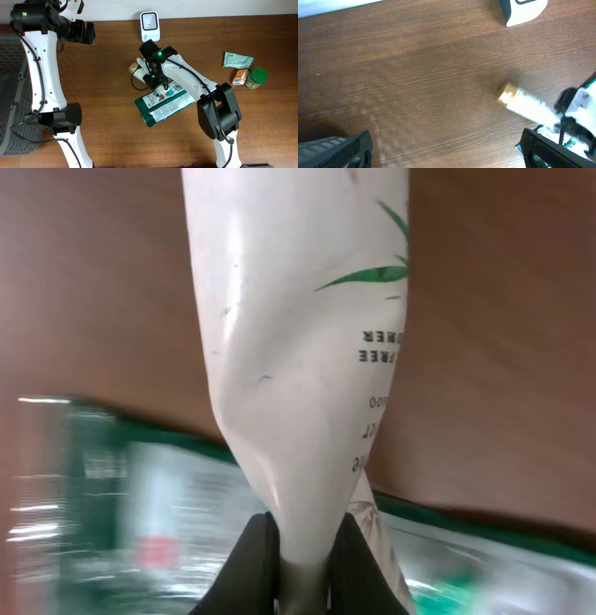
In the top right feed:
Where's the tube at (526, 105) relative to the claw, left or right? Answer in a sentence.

To bring the tool in line with the tube at (526, 105), nudge it right.

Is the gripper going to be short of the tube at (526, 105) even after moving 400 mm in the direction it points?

No.

